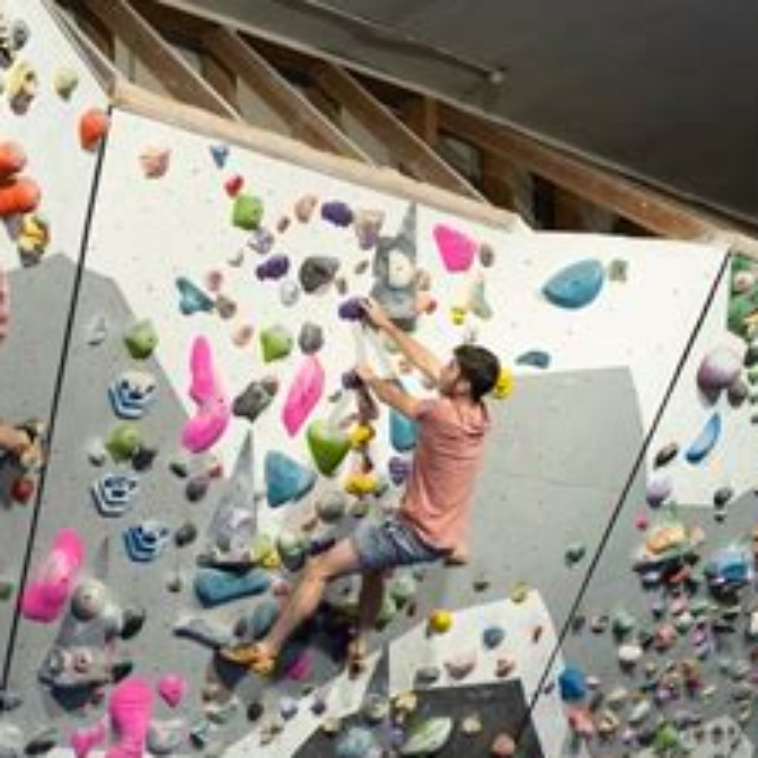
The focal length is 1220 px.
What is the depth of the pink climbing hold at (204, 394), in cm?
310.2
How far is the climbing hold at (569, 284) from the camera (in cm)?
370.5
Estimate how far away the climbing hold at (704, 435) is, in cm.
425.4
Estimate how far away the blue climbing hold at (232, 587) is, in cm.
330.3
